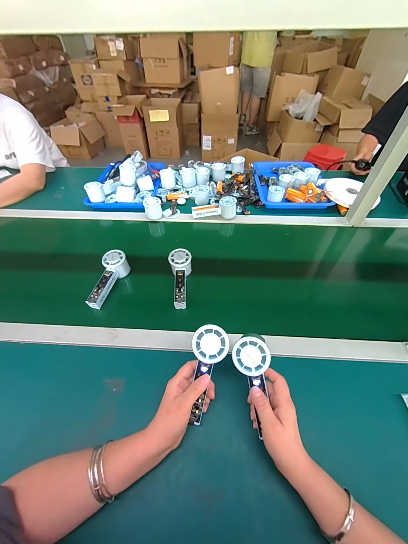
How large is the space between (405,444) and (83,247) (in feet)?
4.12

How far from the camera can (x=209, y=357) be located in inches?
13.34

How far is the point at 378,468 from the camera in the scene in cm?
34.1

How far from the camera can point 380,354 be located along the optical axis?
0.44 m

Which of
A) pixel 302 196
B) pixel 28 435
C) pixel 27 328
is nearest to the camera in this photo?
pixel 28 435

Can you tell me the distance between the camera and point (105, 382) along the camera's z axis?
1.338ft

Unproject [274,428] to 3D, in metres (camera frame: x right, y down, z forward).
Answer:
(0.097, 0.213, 0.297)

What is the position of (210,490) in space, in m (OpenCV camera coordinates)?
(0.009, 0.328, 0.327)

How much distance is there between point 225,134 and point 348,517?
290.0 cm

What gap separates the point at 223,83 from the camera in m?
2.17

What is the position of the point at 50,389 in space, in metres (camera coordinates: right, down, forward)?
(-0.284, 0.218, 0.404)

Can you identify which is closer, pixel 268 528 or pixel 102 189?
pixel 268 528

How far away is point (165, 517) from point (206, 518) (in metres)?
0.06

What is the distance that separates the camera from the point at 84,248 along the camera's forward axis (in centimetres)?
110.0

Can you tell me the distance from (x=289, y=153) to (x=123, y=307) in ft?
8.16

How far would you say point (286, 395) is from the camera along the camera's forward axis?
0.33 metres

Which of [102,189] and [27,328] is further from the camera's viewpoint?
[102,189]

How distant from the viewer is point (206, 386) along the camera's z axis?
1.088 feet

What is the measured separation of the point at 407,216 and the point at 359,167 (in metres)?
0.26

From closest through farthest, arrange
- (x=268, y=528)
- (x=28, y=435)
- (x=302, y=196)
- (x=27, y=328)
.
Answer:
(x=268, y=528) → (x=28, y=435) → (x=27, y=328) → (x=302, y=196)

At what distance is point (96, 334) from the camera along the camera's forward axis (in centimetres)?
47.5

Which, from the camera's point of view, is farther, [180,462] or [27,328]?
[27,328]

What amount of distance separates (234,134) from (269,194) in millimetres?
2137
